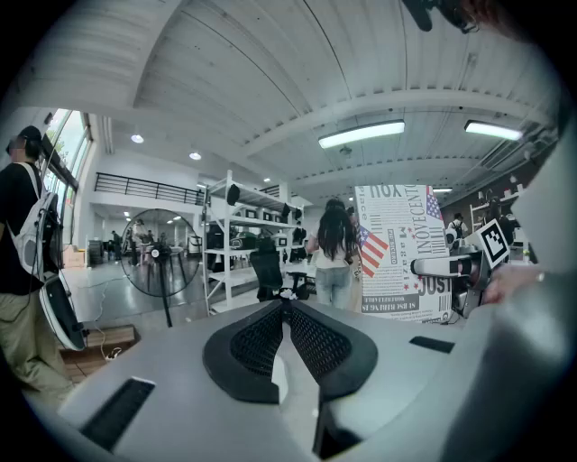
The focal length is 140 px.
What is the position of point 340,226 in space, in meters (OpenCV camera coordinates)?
(0.477, -0.048, 1.210)

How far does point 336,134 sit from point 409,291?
2.02m

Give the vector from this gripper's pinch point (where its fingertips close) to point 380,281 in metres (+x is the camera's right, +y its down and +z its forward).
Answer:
(0.134, 0.023, 0.073)

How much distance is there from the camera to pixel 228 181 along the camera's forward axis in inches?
59.63

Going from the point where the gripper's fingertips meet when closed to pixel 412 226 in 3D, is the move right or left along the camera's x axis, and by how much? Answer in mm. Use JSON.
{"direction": "right", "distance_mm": 203}

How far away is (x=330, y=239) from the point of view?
48.12 inches

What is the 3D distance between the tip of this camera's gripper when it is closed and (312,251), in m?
1.30

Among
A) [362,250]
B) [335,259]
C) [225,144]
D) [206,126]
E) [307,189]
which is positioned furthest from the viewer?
[307,189]

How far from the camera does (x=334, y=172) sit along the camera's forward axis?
335.0cm

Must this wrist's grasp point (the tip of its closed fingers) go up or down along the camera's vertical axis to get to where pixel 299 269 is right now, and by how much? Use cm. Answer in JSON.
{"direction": "down", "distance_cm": 55.6}

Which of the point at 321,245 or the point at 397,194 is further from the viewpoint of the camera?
the point at 321,245

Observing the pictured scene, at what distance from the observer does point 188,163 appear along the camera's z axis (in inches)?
222.94

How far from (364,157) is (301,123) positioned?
70.00 inches

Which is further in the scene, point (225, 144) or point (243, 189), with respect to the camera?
point (225, 144)

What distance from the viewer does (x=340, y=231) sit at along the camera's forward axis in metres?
1.21

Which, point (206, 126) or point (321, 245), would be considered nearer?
point (321, 245)

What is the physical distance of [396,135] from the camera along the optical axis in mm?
1724

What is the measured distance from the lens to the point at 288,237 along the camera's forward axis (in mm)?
2747

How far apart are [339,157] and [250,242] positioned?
2.56m

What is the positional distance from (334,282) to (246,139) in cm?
259.7

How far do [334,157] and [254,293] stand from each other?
3230 millimetres

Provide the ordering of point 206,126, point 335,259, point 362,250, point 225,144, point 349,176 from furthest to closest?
point 349,176 → point 225,144 → point 206,126 → point 335,259 → point 362,250

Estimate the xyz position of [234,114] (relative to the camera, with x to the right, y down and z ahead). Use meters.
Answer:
(-0.762, -1.678, 1.500)

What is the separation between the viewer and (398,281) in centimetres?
17.4

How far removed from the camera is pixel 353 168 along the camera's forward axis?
3089 millimetres

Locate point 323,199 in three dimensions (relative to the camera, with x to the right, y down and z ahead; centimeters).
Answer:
(142.2, -133.0, 542.2)

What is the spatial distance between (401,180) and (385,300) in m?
4.96
